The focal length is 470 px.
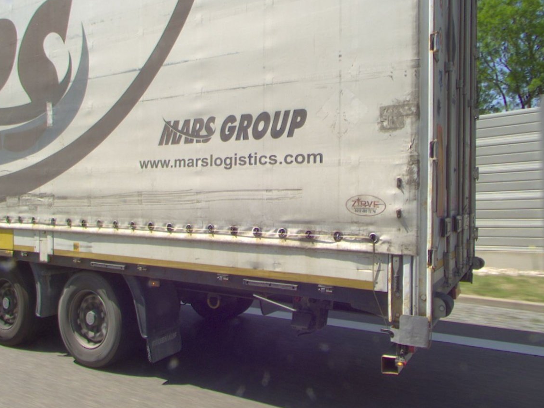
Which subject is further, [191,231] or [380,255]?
[191,231]

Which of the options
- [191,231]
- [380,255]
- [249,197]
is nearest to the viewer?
[380,255]

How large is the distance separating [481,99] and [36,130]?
152 inches

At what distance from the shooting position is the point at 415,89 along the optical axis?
9.26 ft

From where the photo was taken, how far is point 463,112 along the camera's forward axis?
8.83 ft

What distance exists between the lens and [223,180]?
3428 mm

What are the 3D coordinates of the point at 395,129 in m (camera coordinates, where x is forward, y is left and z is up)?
(2.87, -0.74, 0.43)

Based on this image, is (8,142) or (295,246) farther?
(8,142)

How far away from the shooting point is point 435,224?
2.75 m

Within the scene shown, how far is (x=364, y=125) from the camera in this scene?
2944 millimetres

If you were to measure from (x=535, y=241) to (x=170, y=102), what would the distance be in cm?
773

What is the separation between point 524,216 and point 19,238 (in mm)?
8349

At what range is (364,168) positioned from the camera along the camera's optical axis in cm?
296

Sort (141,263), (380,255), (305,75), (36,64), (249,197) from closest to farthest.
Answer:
(380,255) → (305,75) → (249,197) → (141,263) → (36,64)

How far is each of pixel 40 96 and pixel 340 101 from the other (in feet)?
9.99

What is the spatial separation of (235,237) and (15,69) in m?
3.05

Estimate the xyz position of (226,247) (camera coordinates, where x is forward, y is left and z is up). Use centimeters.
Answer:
(341, 33, -30)

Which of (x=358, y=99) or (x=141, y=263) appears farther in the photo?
(x=141, y=263)

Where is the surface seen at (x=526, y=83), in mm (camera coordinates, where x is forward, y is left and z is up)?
(33079, -17277, 7935)

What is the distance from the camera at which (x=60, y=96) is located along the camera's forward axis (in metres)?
4.28

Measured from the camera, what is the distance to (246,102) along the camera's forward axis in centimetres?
330

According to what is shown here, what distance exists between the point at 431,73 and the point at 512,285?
6007 mm

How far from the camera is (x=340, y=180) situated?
9.89ft
